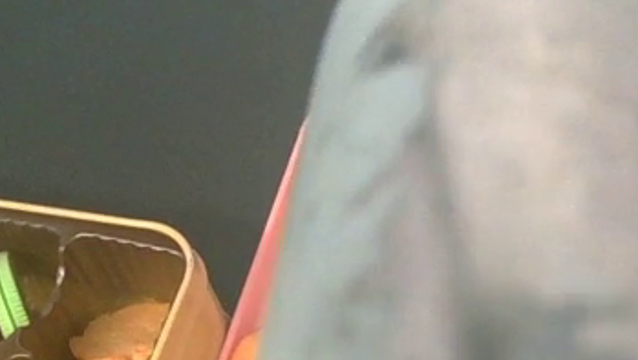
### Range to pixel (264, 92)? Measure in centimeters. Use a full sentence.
Along the camera's viewing axis, pixel (264, 92) is 36.0 centimeters out.

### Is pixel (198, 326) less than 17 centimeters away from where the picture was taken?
No

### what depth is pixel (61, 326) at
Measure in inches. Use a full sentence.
Pixel (61, 326) lies at roughly 10.2 inches from the camera.

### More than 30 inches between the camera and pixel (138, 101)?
No

